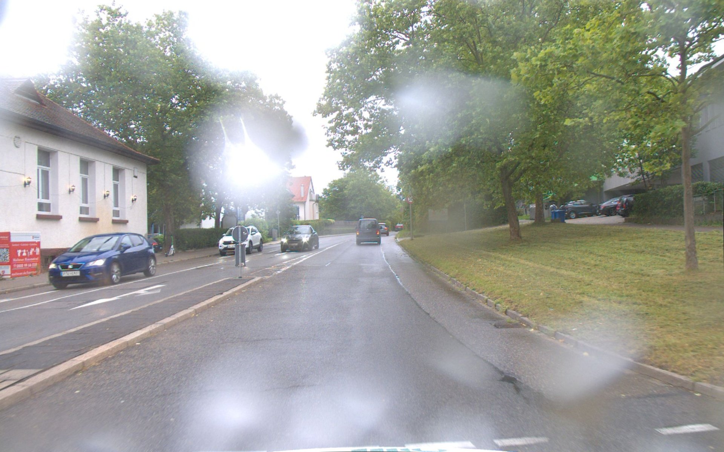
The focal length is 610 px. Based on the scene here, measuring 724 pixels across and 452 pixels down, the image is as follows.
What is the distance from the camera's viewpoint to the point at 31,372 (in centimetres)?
576

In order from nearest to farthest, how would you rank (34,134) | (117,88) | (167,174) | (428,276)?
1. (428,276)
2. (34,134)
3. (117,88)
4. (167,174)

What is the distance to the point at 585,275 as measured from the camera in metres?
13.7

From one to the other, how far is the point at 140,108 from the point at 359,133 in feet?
45.1

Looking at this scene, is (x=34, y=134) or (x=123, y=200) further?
(x=123, y=200)

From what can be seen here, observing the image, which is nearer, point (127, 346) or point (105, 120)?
point (127, 346)

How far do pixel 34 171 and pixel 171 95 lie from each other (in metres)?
11.9

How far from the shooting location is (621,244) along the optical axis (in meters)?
18.9

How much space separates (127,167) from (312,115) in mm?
9521

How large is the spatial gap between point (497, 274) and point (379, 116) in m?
16.4

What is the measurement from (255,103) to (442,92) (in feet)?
55.3

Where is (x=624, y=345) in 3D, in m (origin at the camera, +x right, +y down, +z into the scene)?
(3.00, 1.38, 7.12)

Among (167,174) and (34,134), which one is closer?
(34,134)

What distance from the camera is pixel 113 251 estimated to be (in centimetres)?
1802

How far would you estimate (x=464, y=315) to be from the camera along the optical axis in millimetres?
10327

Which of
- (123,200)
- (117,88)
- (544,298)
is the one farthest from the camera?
(117,88)

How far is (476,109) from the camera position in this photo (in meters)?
21.5

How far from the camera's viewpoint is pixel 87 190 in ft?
88.5

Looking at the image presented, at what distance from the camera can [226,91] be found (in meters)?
35.5

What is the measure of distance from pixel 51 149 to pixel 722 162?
107ft

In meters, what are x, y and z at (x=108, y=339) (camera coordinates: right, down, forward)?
(-3.16, 1.36, 7.43)

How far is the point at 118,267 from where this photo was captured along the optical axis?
58.3ft

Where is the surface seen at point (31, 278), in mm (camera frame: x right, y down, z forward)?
(-11566, 1843, 20913)
